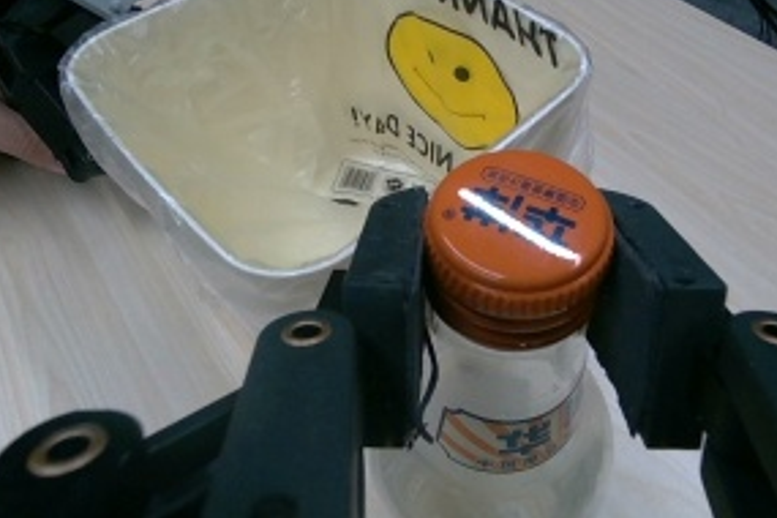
- If I add a logo on one half, which half keeps it off the orange cap at (516, 222), left or right?
a) left
b) right
- a)
- If the orange cap at (516, 222) were knocked straight sideways toward the farther of the photo's left and right edges, which edge would it head for, right or left?
a) right
b) left
- b)
- Dragging the labelled bottle at (513, 462) to the left in the image: toward the centre or away from the centre?
a) away from the centre
b) toward the centre
- b)
